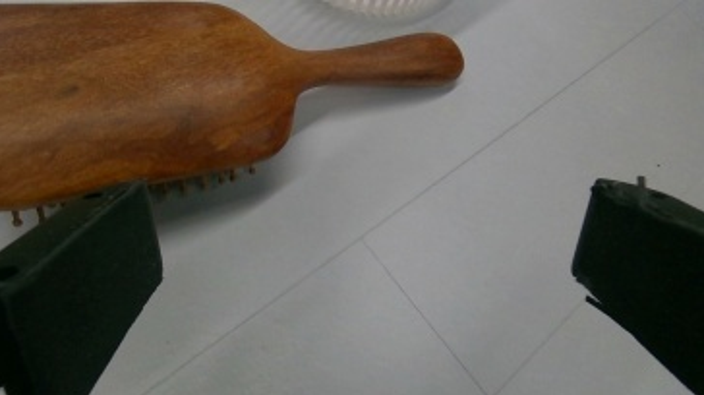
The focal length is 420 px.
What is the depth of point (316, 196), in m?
0.201
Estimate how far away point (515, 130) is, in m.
0.235
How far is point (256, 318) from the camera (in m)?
0.178
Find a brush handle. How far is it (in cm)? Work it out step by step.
Location: (416, 60)
Edges: (382, 41), (382, 84)
Span in the image = 84 − 41 = 43 px
True span ≈ 2.2 cm
Depth = focal length × true span / span in the image = 420 × 2.2 / 43 = 21.5 cm
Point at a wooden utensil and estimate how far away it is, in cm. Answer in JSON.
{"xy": [97, 95], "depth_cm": 14.7}
